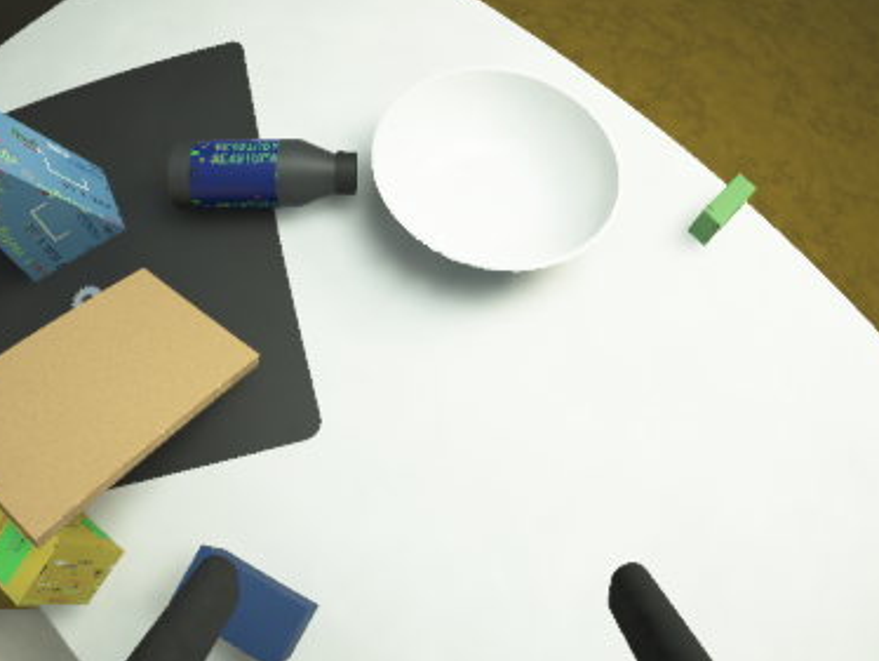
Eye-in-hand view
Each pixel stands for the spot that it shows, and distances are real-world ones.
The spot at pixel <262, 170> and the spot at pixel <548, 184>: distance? 20.0 cm
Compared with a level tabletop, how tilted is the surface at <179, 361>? 30 deg
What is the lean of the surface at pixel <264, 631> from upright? 90 deg
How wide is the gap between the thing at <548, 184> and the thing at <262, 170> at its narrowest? 1.4 cm
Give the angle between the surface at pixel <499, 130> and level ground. 40 deg
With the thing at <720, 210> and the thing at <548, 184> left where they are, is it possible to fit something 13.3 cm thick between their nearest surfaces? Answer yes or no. no
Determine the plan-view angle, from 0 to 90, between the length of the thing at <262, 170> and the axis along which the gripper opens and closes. 1 deg
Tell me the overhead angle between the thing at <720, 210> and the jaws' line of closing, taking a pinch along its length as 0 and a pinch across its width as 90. 44 deg
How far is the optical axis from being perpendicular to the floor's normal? 68 deg
